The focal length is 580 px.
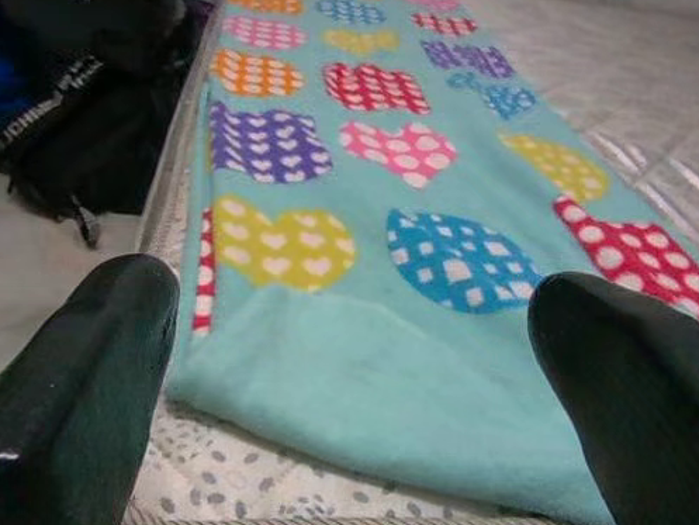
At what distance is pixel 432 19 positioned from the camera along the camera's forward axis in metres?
1.071

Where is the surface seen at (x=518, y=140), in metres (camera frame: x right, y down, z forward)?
(0.200, -0.146, 0.686)

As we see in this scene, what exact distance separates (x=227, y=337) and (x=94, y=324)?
0.903ft

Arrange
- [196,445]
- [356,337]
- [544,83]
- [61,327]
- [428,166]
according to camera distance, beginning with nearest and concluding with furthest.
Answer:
[61,327]
[196,445]
[356,337]
[428,166]
[544,83]

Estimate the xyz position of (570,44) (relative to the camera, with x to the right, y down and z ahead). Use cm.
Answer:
(42.7, -42.3, 111.5)

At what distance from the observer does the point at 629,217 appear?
1.918 feet

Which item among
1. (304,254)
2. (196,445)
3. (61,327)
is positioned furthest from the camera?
(304,254)

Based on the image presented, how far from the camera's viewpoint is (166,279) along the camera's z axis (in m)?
0.097

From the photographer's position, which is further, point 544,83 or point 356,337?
point 544,83

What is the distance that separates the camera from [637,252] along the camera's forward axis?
0.533m

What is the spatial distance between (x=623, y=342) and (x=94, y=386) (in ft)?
0.221

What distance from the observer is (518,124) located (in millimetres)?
724

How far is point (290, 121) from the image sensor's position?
0.613 meters

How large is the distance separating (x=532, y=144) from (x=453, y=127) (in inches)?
3.80

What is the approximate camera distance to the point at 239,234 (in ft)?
1.434

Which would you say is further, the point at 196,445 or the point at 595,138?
the point at 595,138

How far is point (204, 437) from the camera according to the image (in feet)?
1.003

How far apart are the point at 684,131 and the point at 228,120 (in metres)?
0.646

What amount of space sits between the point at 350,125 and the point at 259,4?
0.437m

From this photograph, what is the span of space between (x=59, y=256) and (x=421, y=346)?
2.691 feet

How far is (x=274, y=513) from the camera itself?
0.935 ft

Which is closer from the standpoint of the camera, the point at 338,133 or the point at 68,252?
the point at 338,133

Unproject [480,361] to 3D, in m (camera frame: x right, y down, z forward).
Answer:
(0.085, 0.064, 0.379)
